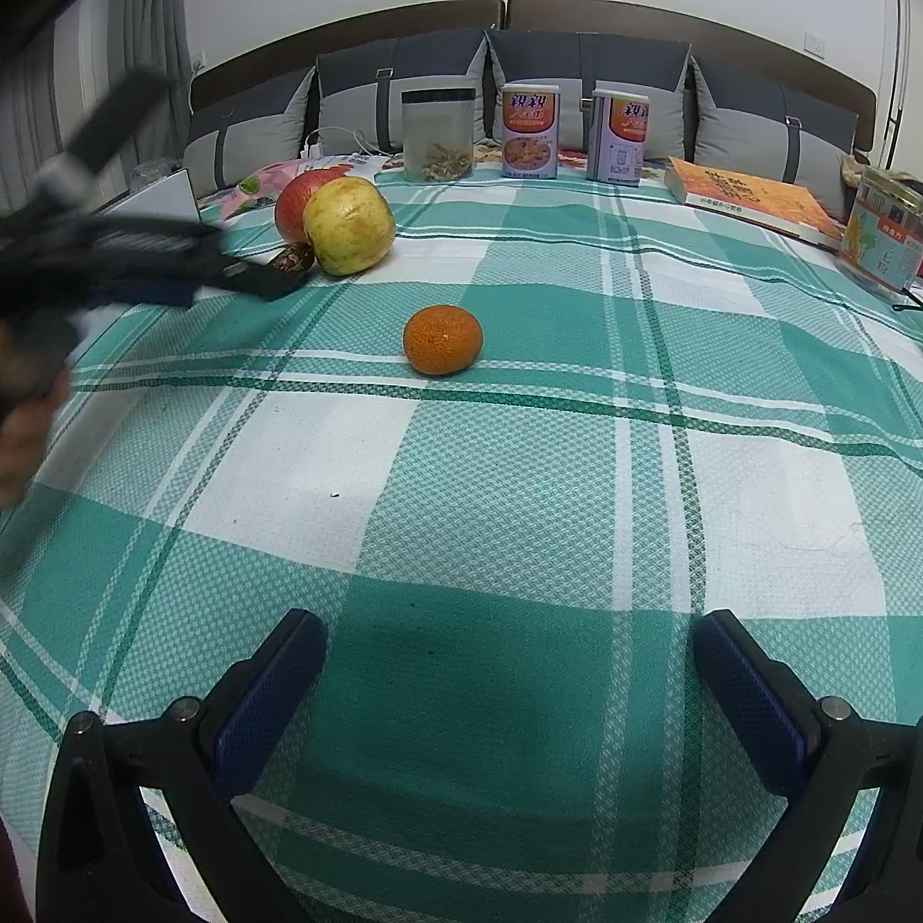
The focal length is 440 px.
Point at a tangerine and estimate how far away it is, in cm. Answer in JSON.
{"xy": [443, 339], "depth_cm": 16.0}
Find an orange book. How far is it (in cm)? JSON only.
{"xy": [750, 196], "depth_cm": 36.0}
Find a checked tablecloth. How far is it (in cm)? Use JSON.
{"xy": [573, 498], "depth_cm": 13.7}
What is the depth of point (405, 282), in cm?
23.0
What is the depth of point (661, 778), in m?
0.09
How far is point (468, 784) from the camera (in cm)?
8.6
